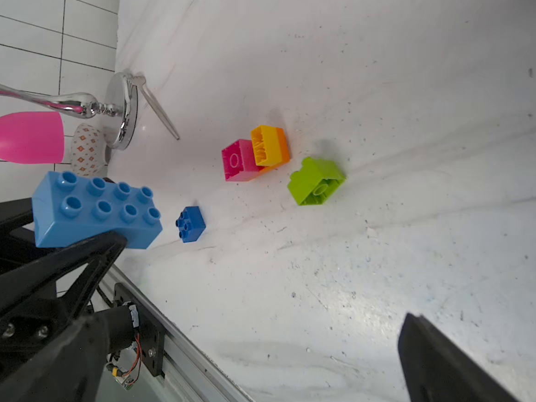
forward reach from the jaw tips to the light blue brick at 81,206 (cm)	7
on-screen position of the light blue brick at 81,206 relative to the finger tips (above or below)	above
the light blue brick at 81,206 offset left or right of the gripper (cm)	9 left
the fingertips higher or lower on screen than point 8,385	higher
